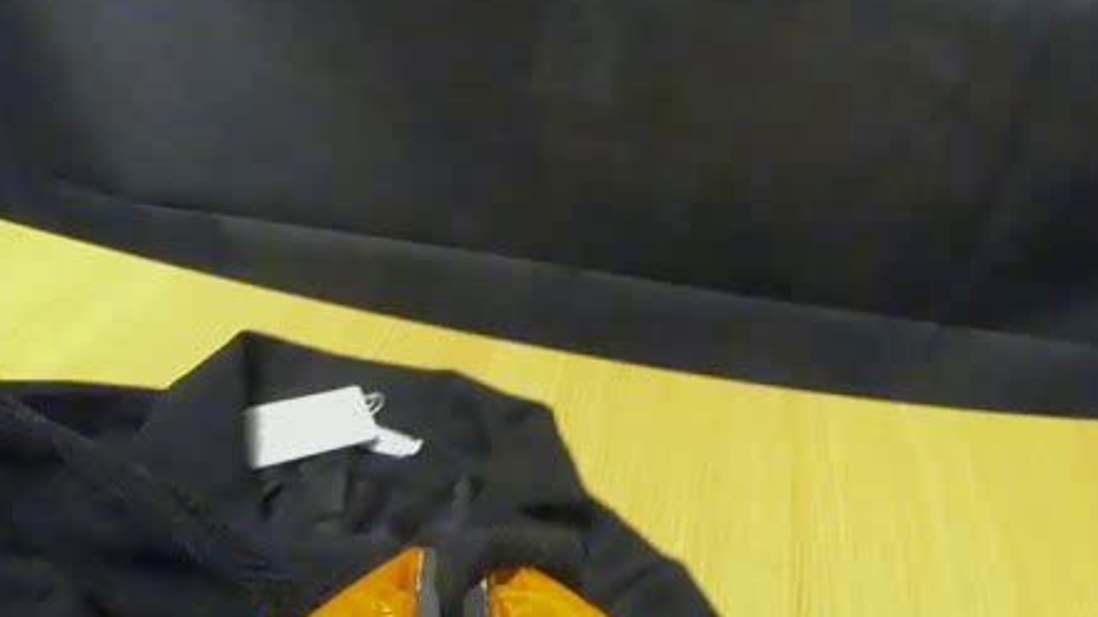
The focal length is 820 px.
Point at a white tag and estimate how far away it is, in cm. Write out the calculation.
Position in the image: (323, 423)
Edges: (246, 439), (370, 411)
Size in pixels = √((370 − 246)² + (439 − 411)²) = 127 px
Actual size ≈ 6.2 cm
Distance = focal length × actual size ÷ size in pixels = 820 × 6.2 ÷ 127 = 40.0 cm
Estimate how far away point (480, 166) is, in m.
0.63
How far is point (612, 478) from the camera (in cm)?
37.6
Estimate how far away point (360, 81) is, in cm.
62.8
